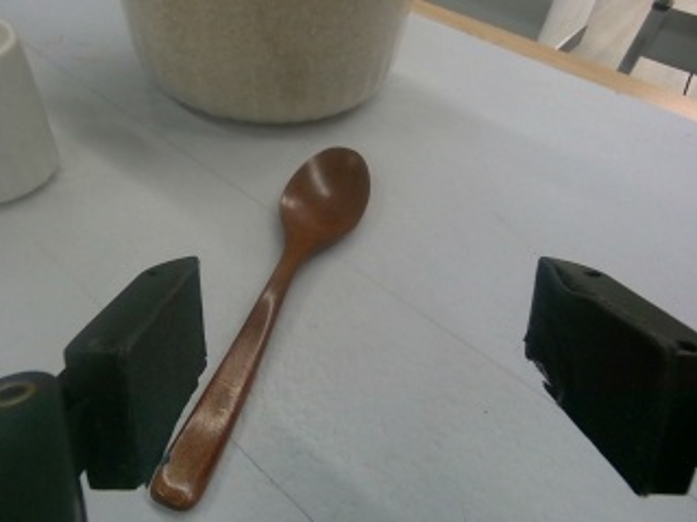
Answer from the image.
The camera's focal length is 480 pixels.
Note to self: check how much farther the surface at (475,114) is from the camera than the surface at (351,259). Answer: about 10.8 cm
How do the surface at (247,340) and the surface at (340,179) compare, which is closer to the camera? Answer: the surface at (247,340)
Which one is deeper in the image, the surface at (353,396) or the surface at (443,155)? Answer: the surface at (443,155)
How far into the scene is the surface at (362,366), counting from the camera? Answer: about 18.7 cm
